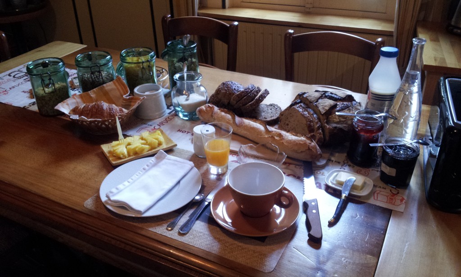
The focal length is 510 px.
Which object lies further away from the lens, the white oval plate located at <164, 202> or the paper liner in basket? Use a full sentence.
Seen from the camera, of the white oval plate located at <164, 202> and the paper liner in basket the further one is the paper liner in basket.
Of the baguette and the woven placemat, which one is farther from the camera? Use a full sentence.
Measured from the camera, the farther of the woven placemat and the baguette is the baguette.
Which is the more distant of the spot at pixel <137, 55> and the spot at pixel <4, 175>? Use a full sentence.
Checking the spot at pixel <137, 55> against the spot at pixel <4, 175>, the farther from the camera turns out to be the spot at pixel <137, 55>.
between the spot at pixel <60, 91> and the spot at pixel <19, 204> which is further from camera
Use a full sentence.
Of the spot at pixel <60, 91> and the spot at pixel <19, 204>, the one sitting further away is the spot at pixel <60, 91>.
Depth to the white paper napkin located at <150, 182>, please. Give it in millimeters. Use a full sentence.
The depth of the white paper napkin located at <150, 182> is 1088 mm.
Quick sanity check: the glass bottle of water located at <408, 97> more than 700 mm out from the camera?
yes
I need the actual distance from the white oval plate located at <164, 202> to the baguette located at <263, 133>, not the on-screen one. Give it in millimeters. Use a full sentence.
The 3D distance between the white oval plate located at <164, 202> and the baguette located at <263, 133> comes to 326 mm.
